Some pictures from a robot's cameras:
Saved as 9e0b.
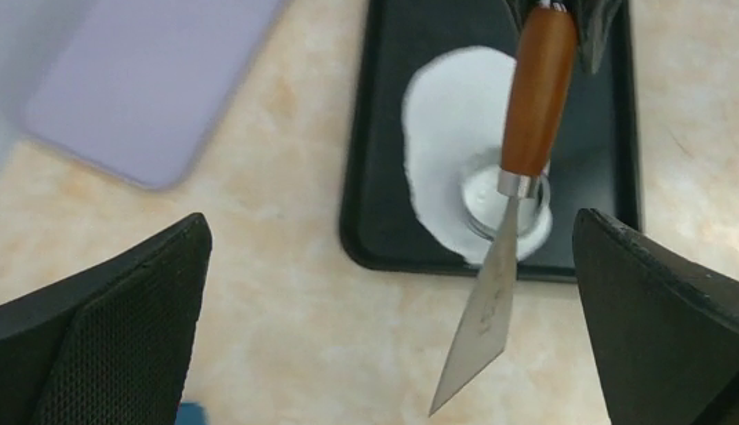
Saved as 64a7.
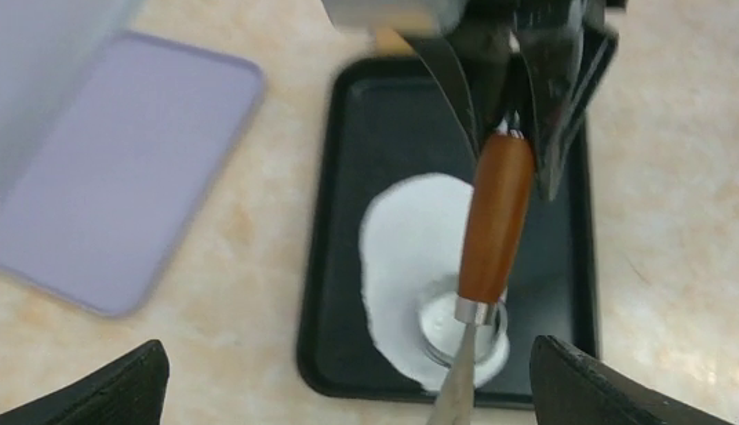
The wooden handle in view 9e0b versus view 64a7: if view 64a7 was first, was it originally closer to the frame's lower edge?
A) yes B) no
A
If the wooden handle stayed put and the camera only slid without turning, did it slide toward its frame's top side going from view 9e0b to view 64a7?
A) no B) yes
B
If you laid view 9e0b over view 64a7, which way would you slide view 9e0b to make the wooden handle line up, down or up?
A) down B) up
A
